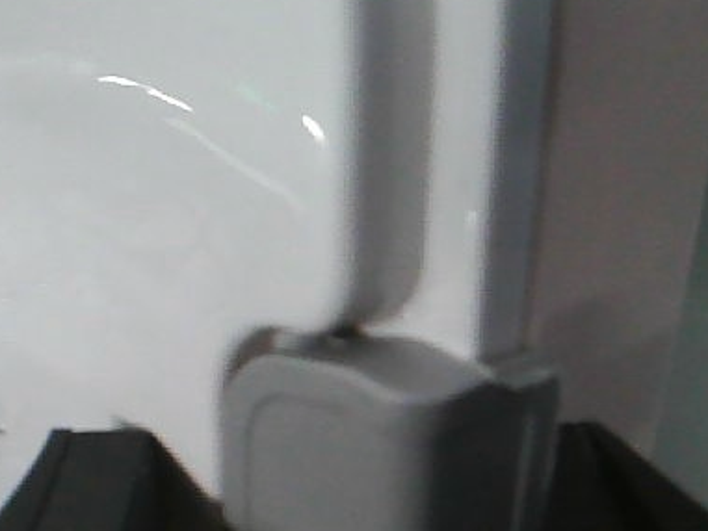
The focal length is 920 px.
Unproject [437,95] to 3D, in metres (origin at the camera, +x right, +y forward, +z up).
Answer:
(0.007, 0.077, 0.014)

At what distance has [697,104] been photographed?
9.1 cm

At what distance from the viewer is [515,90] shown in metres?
0.075

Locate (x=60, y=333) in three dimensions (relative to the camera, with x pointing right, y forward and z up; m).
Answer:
(-0.037, 0.114, -0.008)

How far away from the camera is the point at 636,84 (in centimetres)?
8.3

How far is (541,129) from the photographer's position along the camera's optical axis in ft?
0.255

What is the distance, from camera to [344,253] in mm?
82

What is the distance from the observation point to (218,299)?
0.311 ft

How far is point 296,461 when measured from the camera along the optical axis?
8.9cm

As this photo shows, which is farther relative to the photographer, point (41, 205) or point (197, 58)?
point (41, 205)

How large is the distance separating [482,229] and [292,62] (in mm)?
22

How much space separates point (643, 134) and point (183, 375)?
0.180 feet

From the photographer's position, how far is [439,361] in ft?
0.270

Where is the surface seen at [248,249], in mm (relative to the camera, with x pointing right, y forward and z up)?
(-10, 89, 2)

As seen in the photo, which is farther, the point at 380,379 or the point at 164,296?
the point at 164,296

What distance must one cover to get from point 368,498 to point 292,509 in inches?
0.44

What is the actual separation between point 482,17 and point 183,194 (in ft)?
0.120

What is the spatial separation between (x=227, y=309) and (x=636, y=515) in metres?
0.044

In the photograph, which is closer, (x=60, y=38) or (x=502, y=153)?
(x=502, y=153)

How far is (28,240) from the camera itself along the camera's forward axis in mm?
113
